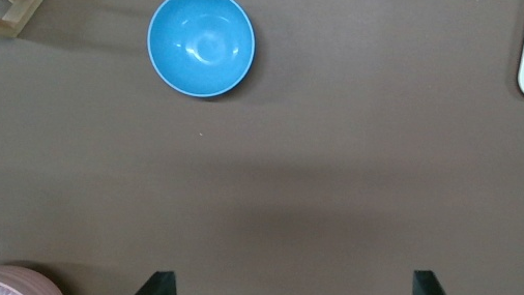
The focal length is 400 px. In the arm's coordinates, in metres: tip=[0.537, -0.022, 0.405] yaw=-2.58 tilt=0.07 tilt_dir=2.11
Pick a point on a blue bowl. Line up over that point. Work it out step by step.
Blue bowl: at (201, 45)
Where the gripper would land: (314, 126)
Gap right in the picture: about -0.150 m
Gap up in the picture: about 0.117 m
Picture right, in the arm's axes = (cos(yaw), sin(yaw)) = (cos(-2.58), sin(-2.58)) = (-0.846, -0.533)
Picture up, in the arm's axes = (-sin(yaw), cos(yaw)) = (0.533, -0.846)
Move = gap right * picture right + gap up * picture up = -0.150 * (-0.846, -0.533) + 0.117 * (0.533, -0.846) = (0.189, -0.019) m
Target = tip + move = (0.537, -0.022) + (0.189, -0.019) = (0.726, -0.041) m
Distance to move = sqrt(0.189^2 + (-0.019)^2) = 0.190 m
Lined up already (within 0.02 m)? 0.190 >= 0.02, so no
